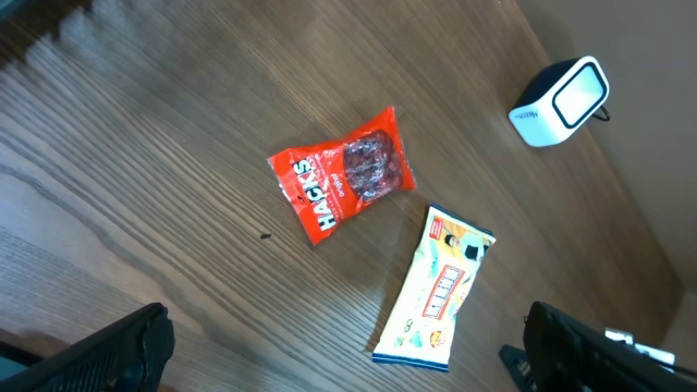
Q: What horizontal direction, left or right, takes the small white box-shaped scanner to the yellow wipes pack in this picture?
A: Left
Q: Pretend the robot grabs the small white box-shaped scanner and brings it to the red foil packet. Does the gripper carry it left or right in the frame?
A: Left
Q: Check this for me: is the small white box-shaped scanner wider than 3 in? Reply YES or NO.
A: YES
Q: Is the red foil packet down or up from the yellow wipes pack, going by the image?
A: Up
